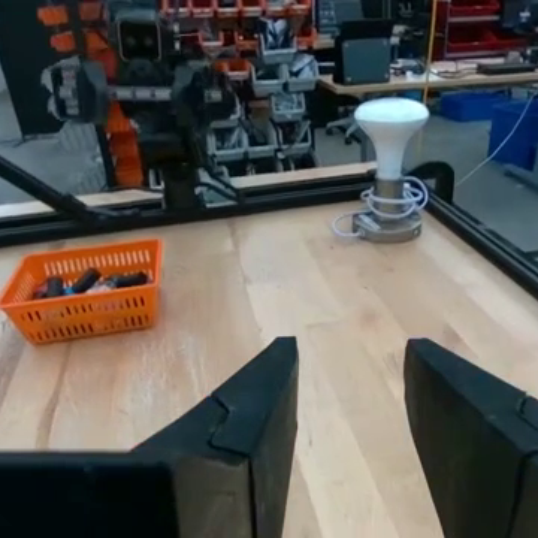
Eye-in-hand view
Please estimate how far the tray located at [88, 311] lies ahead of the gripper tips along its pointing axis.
13.1 inches
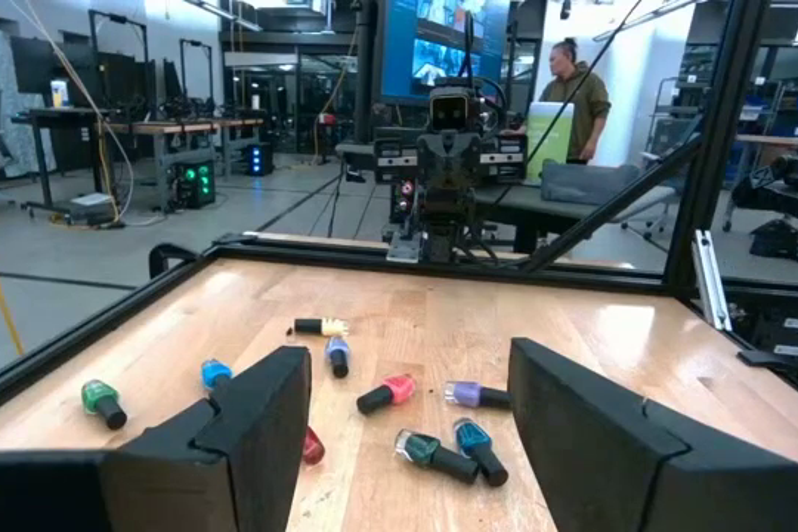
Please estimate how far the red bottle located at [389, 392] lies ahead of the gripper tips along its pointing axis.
10.2 inches
